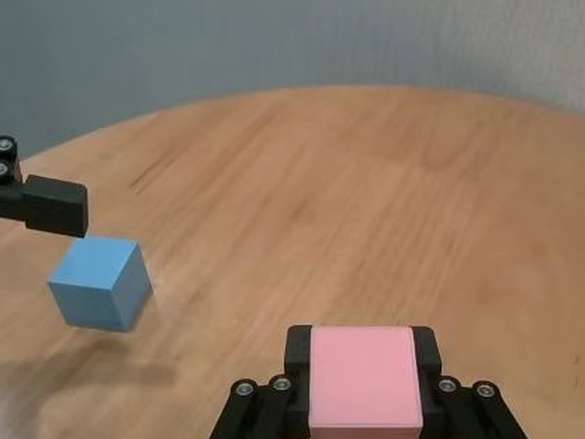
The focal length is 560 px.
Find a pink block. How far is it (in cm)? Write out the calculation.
Position in the image: (366, 389)
Endpoints: (310, 389), (418, 389)
Apparent size = 418 - 310 = 108 px
Real size ≈ 2.8 cm
Distance = focal length · real size / apparent size = 560 · 2.8 / 108 = 14.5 cm
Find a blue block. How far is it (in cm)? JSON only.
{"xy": [100, 286], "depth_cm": 23.4}
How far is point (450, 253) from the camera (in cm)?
29.3
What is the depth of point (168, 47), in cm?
69.1
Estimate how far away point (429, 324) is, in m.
0.258
